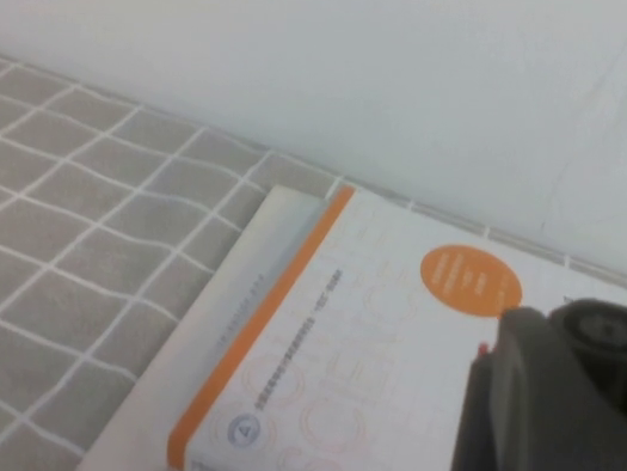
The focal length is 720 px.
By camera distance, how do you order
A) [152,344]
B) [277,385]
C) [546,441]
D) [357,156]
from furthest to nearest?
1. [357,156]
2. [152,344]
3. [277,385]
4. [546,441]

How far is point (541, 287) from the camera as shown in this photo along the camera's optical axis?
1.216 feet

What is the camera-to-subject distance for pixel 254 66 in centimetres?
45.6

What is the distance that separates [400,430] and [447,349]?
5.3 cm

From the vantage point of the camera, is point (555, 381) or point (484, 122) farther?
point (484, 122)

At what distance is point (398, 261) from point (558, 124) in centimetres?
12.6

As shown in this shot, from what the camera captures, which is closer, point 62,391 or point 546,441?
point 546,441

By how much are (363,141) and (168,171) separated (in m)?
0.12

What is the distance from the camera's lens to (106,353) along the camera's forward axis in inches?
12.56

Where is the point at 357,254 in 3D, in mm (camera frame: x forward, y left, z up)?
(367, -23, -9)

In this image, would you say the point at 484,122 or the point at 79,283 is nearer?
the point at 79,283

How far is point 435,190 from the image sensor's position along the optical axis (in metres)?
0.46

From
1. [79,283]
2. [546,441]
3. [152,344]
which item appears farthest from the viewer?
[79,283]

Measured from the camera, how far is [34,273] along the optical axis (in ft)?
1.15

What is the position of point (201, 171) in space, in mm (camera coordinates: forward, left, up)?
(442, 69, 39)

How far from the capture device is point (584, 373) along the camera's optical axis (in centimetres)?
9.0

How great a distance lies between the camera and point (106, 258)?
368mm

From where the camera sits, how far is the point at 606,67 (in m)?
0.38

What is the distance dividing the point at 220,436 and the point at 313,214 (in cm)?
17.1

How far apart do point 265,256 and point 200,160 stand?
10.2cm

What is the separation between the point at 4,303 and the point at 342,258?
0.16 metres

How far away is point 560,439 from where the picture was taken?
2.96 inches

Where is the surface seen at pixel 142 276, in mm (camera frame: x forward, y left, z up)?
(361, 85, -21)
